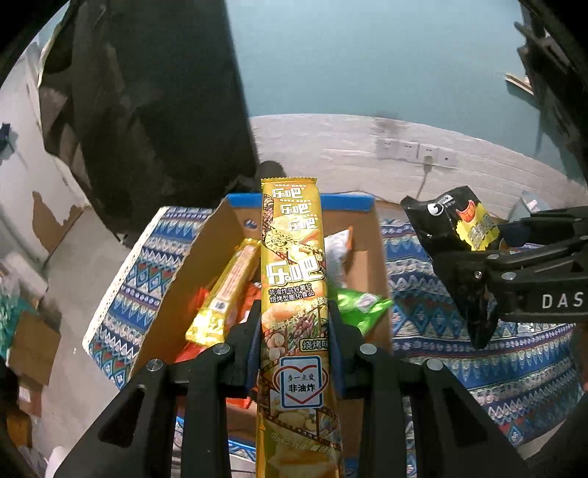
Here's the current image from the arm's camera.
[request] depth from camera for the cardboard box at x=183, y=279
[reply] 0.244 metres.
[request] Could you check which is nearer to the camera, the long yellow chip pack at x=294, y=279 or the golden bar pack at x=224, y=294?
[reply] The long yellow chip pack.
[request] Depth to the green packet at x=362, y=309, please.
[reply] 0.184 metres.
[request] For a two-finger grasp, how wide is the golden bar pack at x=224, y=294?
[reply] 0.040 metres.
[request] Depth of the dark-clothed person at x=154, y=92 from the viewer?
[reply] 0.357 metres.
